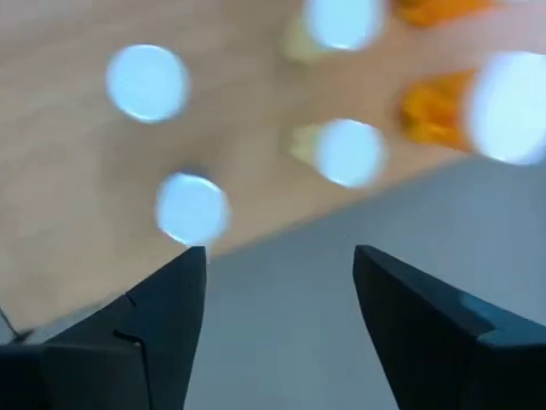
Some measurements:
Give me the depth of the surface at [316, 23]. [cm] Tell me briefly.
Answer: The distance between the lens and the surface at [316, 23] is 13.8 cm.
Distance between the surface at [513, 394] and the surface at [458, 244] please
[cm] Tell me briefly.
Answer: The distance separating the surface at [513, 394] and the surface at [458, 244] is roughly 27.1 cm.
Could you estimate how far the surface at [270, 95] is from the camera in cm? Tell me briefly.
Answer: The distance between the lens and the surface at [270, 95] is 19.9 cm.
